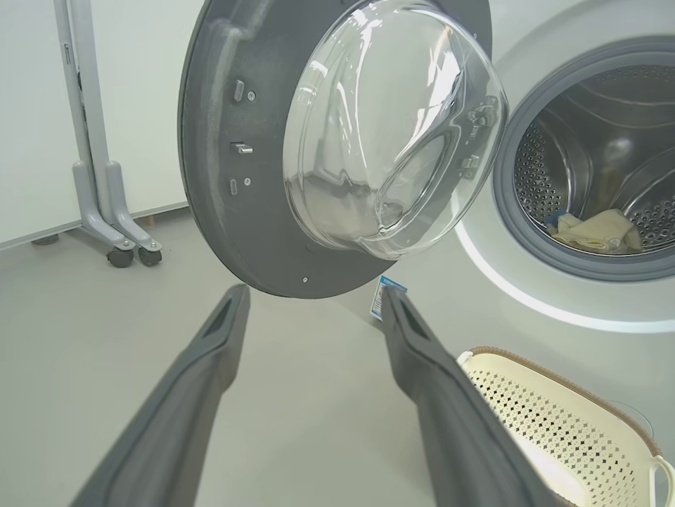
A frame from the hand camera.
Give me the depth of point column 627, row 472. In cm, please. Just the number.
50.4

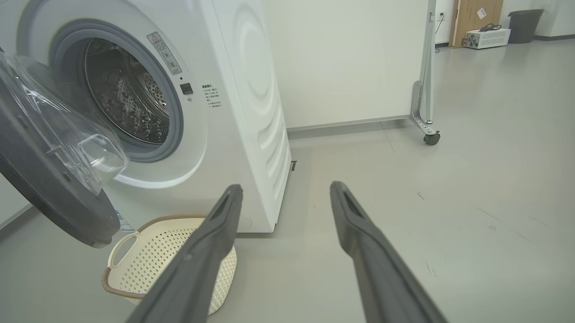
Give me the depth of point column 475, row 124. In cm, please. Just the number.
96.2

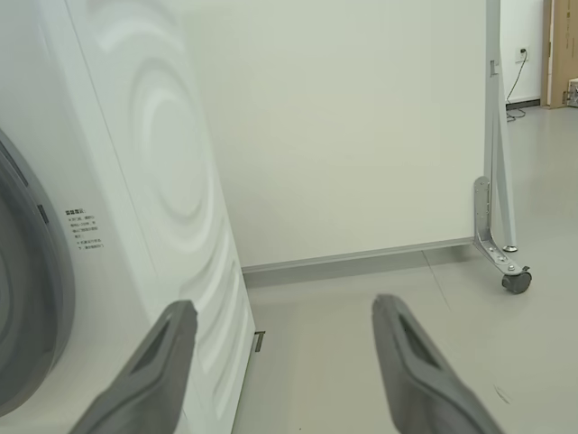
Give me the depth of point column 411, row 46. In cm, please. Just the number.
96.4

